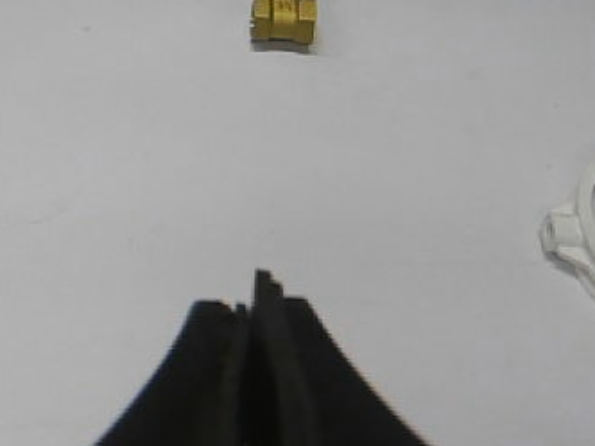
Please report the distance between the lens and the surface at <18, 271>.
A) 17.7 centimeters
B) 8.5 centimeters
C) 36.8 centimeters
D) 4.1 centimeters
C) 36.8 centimeters
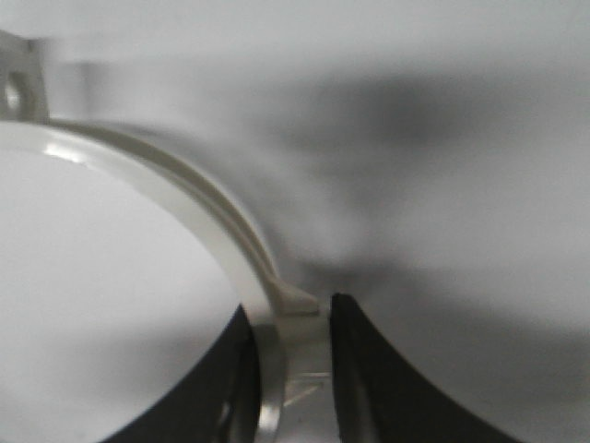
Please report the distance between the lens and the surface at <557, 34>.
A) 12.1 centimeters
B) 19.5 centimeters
A) 12.1 centimeters
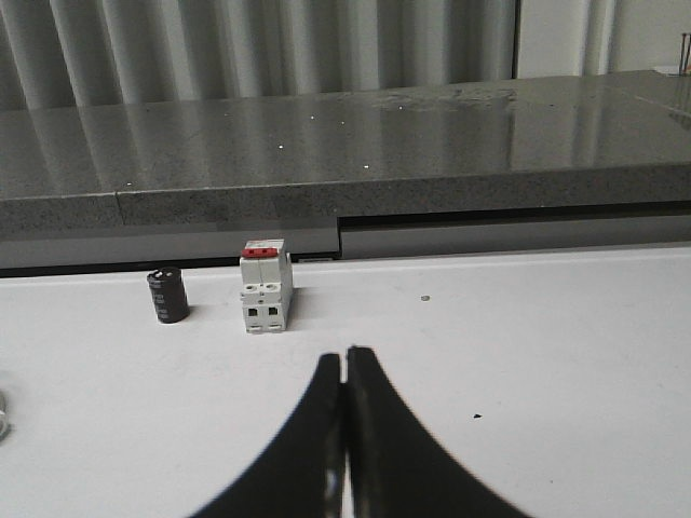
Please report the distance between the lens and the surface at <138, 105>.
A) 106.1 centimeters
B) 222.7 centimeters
A) 106.1 centimeters
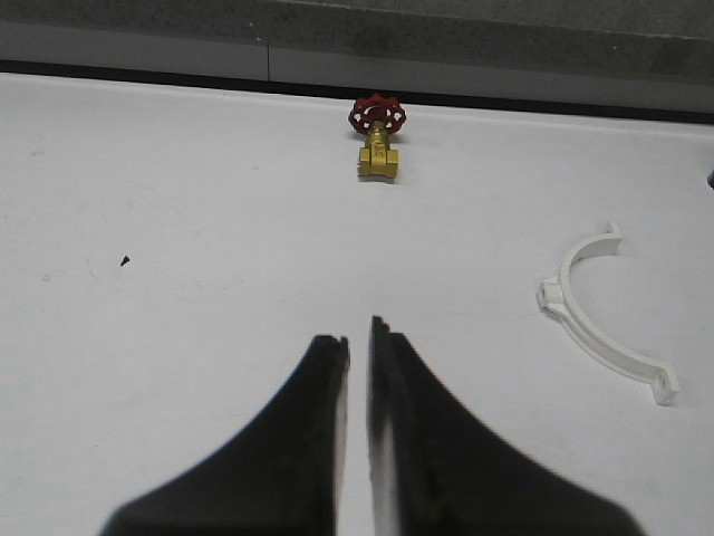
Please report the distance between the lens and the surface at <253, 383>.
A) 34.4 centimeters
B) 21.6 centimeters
A) 34.4 centimeters
